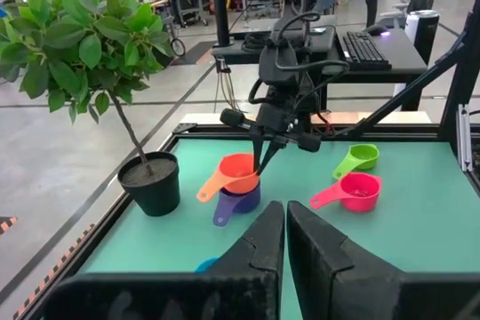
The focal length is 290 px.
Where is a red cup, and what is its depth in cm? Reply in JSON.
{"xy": [356, 190], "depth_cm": 57.6}
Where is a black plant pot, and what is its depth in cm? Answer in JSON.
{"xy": [156, 196], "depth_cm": 55.9}
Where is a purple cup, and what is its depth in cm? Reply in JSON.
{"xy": [235, 204], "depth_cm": 54.0}
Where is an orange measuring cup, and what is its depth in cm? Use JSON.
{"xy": [235, 177], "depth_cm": 56.9}
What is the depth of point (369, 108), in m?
2.575
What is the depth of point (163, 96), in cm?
356.9
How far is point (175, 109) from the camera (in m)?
3.209
